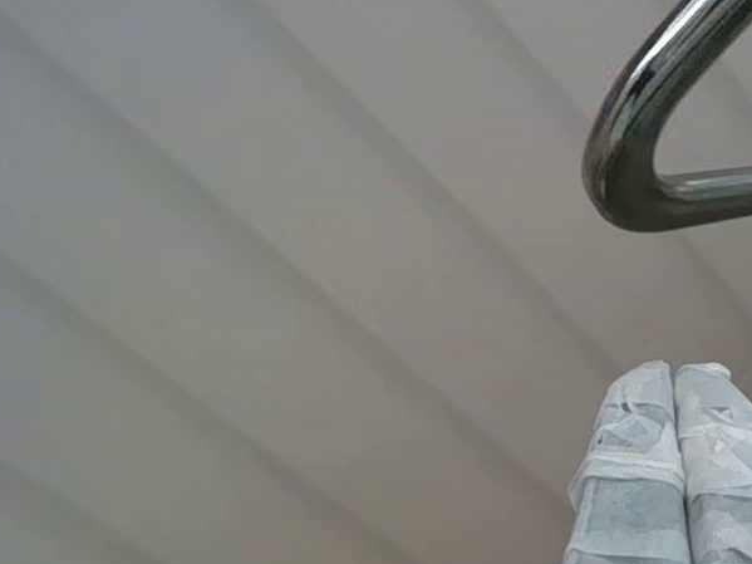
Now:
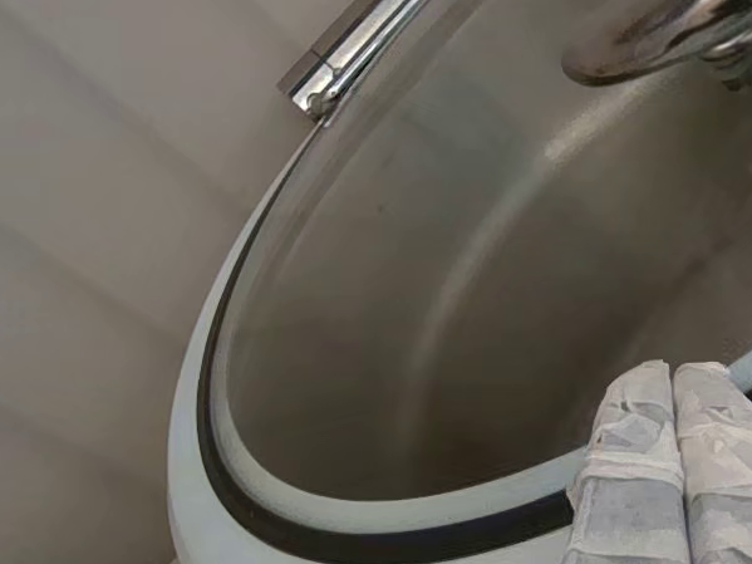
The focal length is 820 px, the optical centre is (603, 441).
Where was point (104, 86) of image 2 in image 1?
[555, 494]
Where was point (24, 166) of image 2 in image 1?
[491, 558]
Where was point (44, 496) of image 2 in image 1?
out of view
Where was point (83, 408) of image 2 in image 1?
out of view
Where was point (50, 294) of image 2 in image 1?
out of view
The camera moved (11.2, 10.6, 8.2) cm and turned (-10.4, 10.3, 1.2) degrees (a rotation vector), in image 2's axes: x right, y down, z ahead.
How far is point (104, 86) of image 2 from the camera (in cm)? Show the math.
Match in image 1: (555, 494)
Lens distortion: small
Corrected for the turn = (555, 494) rotated by (10.4, -10.3, -1.2) degrees = (402, 346)
Shift in x = 402 - 104 = 298 px
Pixels from centre = 402 - 603 = -201 px
Depth = (focal length * move right - pixels from centre * move ahead) / shift = (820 * 11.2 - (-201) * 8.2) / 298 = (9184 - (-1648.2)) / 298 = 10832.2 / 298 = 36.3 cm
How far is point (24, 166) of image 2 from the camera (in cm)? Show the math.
Match in image 1: (491, 558)
Lens distortion: too large to triangulate
Depth by eye: about 35.3 cm
